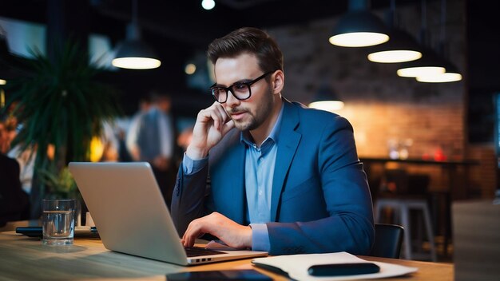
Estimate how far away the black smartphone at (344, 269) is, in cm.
120.7
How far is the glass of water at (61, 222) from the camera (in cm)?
178.4
